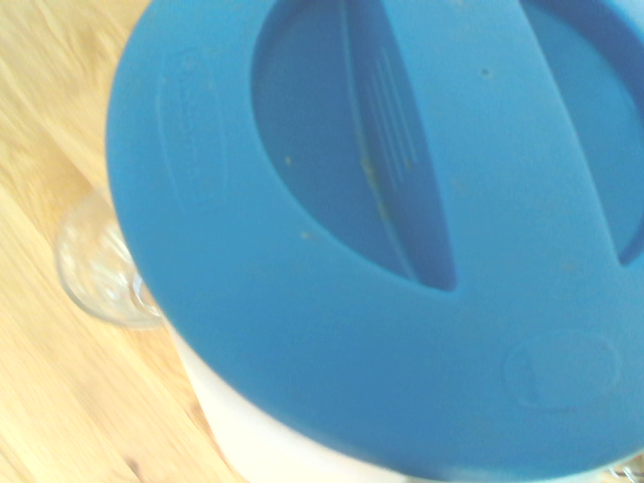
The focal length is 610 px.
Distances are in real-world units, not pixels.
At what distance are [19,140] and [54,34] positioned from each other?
84 millimetres

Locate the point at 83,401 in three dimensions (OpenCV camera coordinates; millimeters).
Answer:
(-164, 109, 422)

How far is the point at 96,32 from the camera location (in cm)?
46.5

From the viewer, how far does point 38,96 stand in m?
0.459

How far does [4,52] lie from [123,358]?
248mm

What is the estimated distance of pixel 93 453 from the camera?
41.7 cm

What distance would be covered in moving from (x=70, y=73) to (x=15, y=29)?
0.055 meters

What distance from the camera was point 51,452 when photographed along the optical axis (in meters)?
0.413

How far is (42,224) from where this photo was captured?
17.07 inches

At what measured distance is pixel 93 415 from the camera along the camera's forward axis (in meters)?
0.421

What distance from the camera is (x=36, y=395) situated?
41.9cm

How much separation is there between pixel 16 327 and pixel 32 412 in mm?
59

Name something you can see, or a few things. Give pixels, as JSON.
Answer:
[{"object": "blue lid", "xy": [381, 220]}]

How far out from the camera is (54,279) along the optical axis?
16.90 inches

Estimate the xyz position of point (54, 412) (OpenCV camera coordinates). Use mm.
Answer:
(-181, 115, 419)
